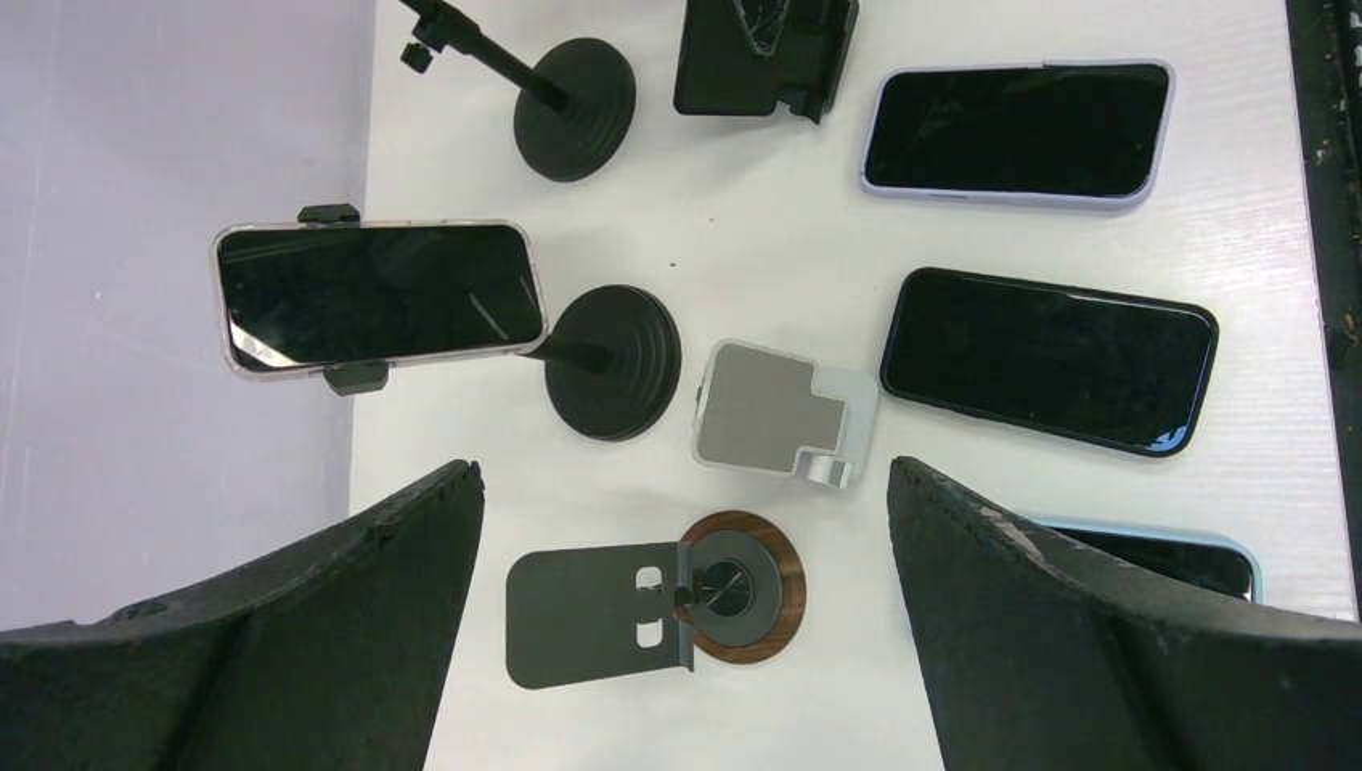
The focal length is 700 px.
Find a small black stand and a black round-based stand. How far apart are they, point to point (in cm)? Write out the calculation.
Small black stand: at (763, 47), depth ≈ 39.9 cm
Black round-based stand: at (607, 354), depth ≈ 48.8 cm
Gap across the image ≈ 20.0 cm
Depth gap = 48.8 − 39.9 = 8.9 cm
Total distance = √(gap across the image² + depth gap²) = √(20.0² + 8.9²) = 21.9 cm
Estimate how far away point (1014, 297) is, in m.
0.366
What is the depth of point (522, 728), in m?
0.514
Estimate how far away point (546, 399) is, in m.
0.535
